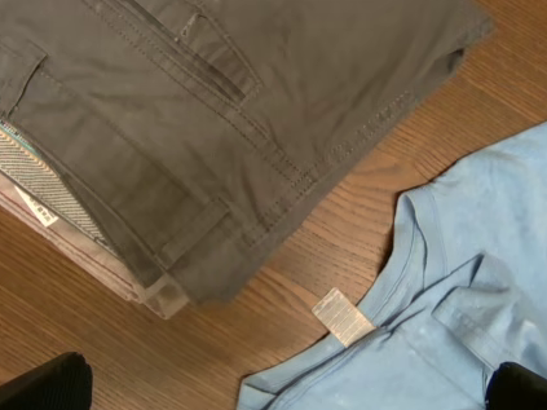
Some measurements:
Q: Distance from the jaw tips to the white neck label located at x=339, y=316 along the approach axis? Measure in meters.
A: 0.188 m
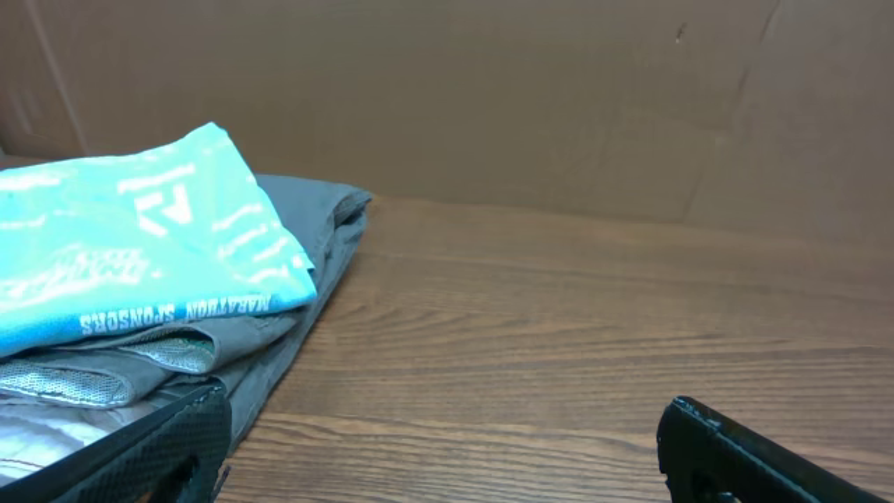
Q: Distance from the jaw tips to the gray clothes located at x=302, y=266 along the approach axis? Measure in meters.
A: 0.202 m
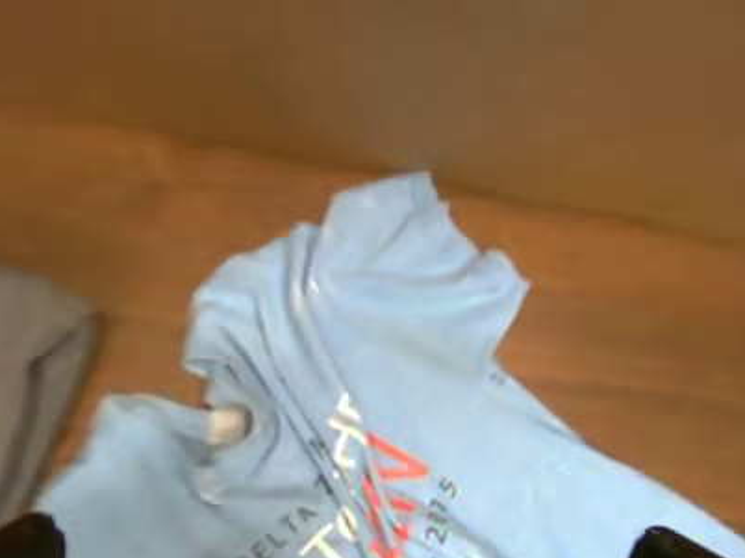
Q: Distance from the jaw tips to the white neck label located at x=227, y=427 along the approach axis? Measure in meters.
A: 0.304 m
